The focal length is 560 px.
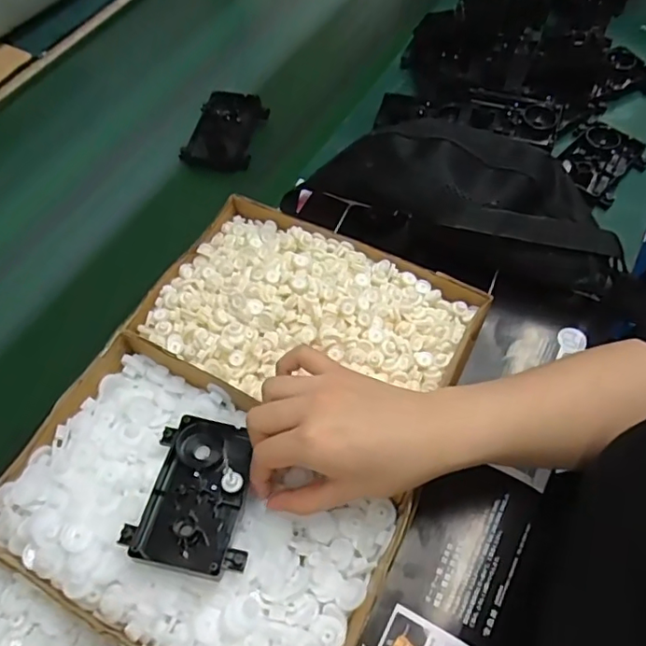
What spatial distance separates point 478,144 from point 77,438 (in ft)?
1.34

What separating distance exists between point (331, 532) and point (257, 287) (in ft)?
0.66

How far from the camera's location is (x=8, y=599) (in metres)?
0.37

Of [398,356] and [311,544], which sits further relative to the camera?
[398,356]

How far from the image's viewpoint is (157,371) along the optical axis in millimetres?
444

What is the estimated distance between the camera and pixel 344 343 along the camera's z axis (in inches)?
17.29

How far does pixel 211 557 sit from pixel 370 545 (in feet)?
0.35

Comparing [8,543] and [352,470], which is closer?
[352,470]

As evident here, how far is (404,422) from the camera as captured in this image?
0.35 meters

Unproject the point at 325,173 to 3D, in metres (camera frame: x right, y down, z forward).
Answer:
(0.002, -0.141, 0.523)

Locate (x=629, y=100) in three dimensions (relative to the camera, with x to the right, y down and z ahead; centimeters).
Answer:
(34.5, -25.0, 62.5)

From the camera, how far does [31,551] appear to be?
36.8 centimetres

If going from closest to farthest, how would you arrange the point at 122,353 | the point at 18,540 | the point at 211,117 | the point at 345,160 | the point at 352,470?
1. the point at 352,470
2. the point at 18,540
3. the point at 122,353
4. the point at 345,160
5. the point at 211,117

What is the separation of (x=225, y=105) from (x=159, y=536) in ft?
1.52

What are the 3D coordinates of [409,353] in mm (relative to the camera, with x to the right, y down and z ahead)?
(68, 24, 439)

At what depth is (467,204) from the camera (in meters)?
0.47

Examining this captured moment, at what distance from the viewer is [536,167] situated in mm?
486

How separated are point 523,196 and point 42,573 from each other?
18.03 inches

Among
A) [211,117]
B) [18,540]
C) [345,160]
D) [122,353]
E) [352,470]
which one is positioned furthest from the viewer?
[211,117]

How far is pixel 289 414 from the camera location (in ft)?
1.16

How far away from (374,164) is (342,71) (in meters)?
0.41

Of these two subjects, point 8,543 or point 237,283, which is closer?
point 8,543

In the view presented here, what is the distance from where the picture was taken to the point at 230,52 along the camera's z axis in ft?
3.20
